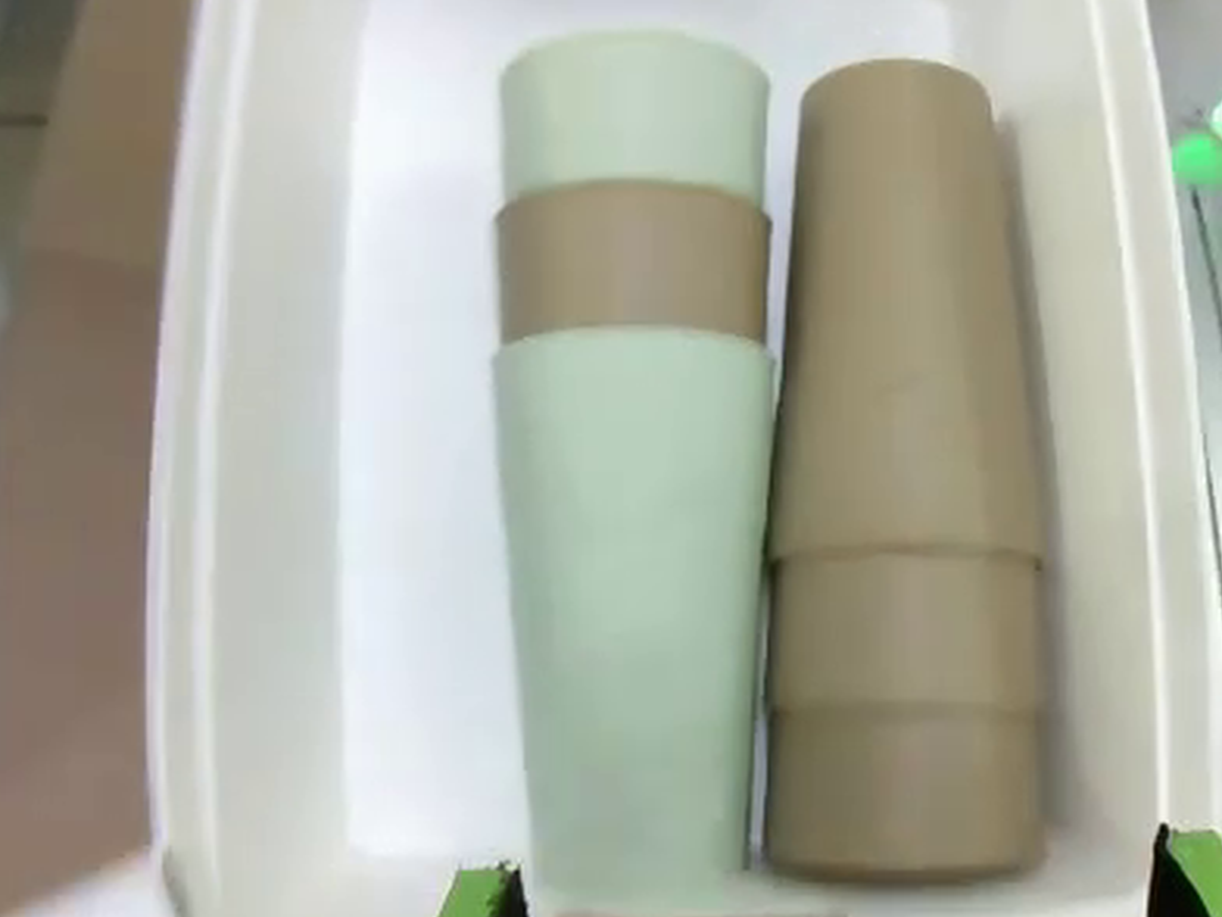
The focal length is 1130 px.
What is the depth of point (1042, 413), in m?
0.323
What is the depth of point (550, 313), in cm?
28.1
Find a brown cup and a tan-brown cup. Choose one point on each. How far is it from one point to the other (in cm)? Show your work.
Brown cup: pixel (886, 800), depth ≈ 27.2 cm
Tan-brown cup: pixel (593, 254), depth ≈ 27.7 cm
Gap across the image ≈ 15.4 cm
Depth gap = 27.7 − 27.2 = 0.5 cm
Straight-line distance = √(gap across the image² + depth gap²) = √(15.4² + 0.5²) = 15.4 cm
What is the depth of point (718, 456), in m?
0.285
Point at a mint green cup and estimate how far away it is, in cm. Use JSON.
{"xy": [603, 107], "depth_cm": 27.7}
